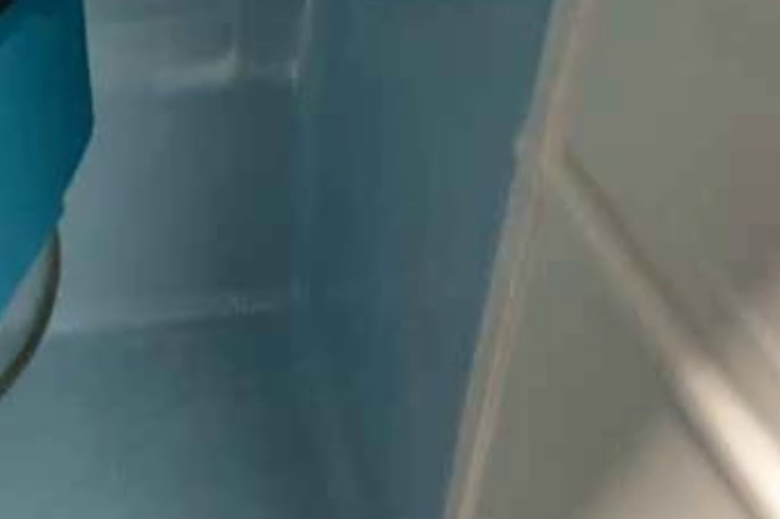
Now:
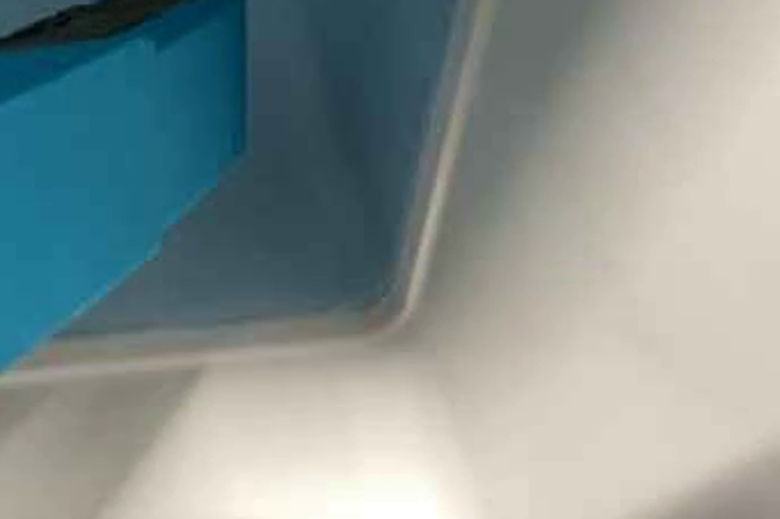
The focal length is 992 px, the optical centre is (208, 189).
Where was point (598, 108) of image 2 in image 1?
out of view
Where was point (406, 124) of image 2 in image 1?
out of view
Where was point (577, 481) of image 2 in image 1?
out of view
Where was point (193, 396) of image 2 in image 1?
out of view
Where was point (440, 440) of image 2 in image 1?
out of view
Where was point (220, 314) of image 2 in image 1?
out of view
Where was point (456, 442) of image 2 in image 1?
out of view
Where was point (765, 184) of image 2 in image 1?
out of view
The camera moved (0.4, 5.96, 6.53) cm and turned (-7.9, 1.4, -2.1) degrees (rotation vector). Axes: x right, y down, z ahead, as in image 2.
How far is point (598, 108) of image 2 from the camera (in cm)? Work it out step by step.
Match in image 1: out of view, so can't triangulate
Depth ≈ 10.8 cm
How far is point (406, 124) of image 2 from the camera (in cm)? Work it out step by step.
Match in image 1: out of view, so can't triangulate
Depth ≈ 16.4 cm
